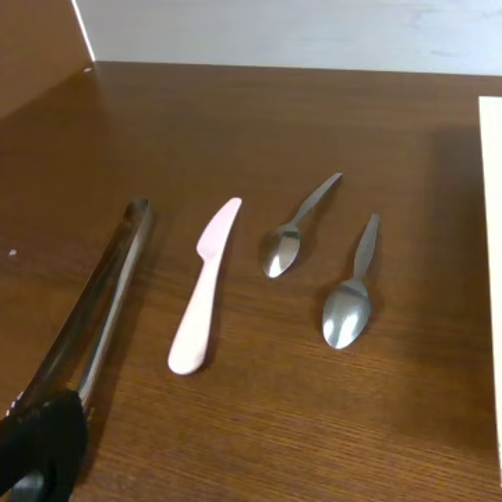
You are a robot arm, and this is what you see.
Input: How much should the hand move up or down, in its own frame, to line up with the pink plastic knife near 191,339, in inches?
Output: down by 3.8in
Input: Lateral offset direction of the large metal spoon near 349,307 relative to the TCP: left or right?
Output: right
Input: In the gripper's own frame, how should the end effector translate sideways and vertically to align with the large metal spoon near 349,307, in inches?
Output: right by 1.1in, then down by 3.1in
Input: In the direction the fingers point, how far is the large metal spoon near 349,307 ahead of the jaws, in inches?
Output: about 6.3in
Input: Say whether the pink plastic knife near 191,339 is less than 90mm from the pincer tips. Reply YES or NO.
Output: NO
